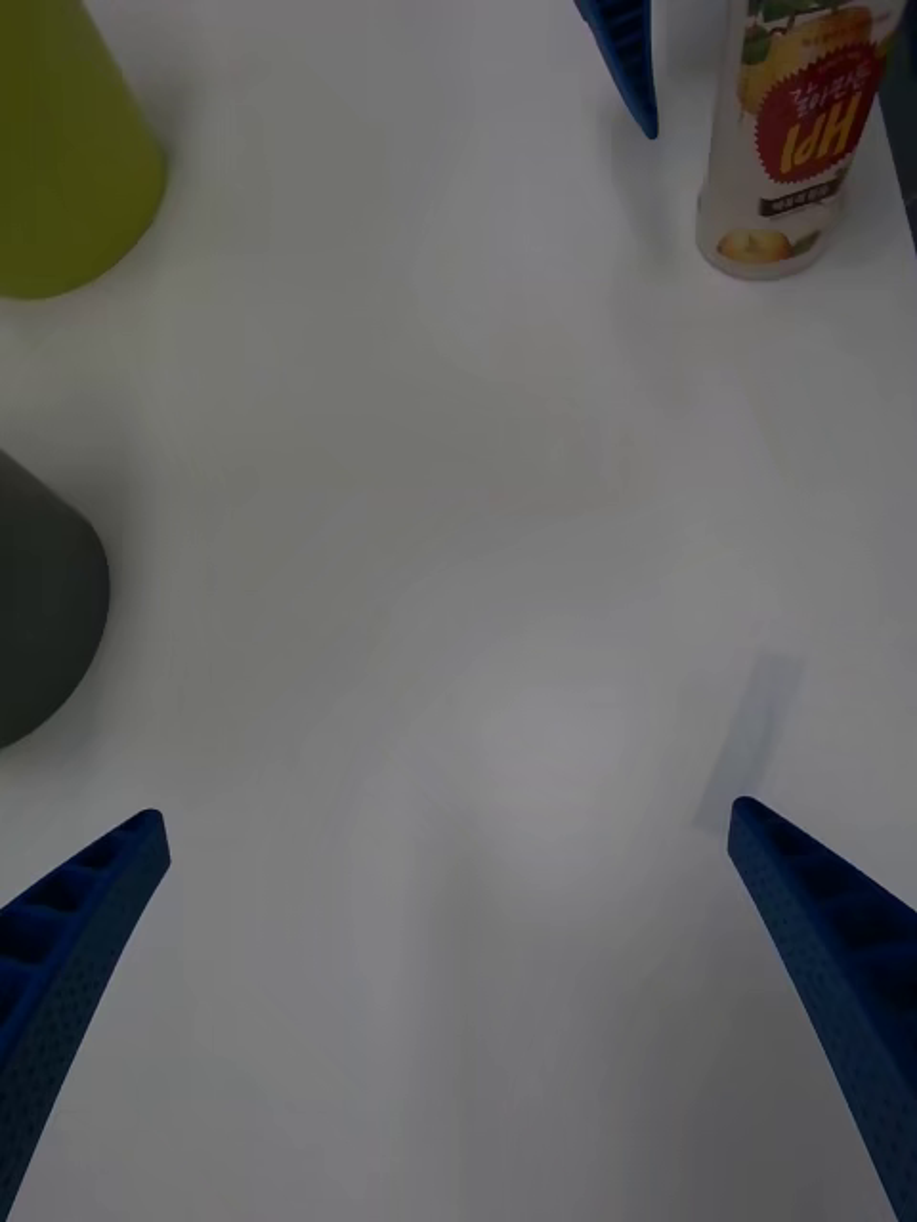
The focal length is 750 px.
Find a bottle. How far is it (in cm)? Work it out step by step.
Location: (791, 100)
Opposite edges: (716, 121), (857, 144)
Apparent span = sqrt((857 - 716)^2 + (144 - 121)^2) = 143 px
Actual span: about 6.0 cm
Depth = focal length * actual span / apparent span = 750 * 6.0 / 143 = 31.5 cm
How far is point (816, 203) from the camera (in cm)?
34.4
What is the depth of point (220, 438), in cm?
43.2
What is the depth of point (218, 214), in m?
0.491
